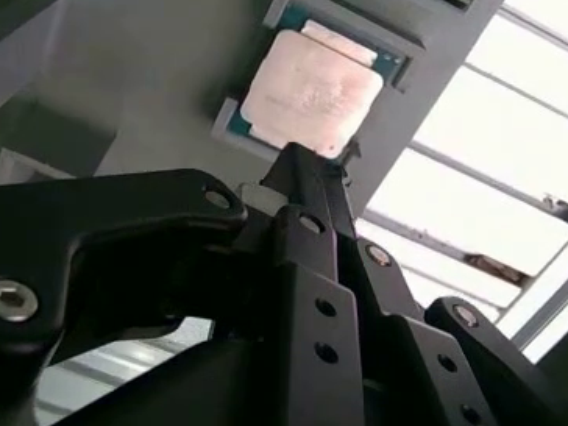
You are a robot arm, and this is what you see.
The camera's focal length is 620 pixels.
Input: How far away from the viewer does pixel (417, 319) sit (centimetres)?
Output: 11.2
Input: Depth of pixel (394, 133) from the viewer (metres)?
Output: 0.249
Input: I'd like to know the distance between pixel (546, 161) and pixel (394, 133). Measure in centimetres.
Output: 6.9
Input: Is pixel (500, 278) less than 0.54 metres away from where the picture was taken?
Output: Yep
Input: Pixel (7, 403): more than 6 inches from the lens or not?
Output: Nope
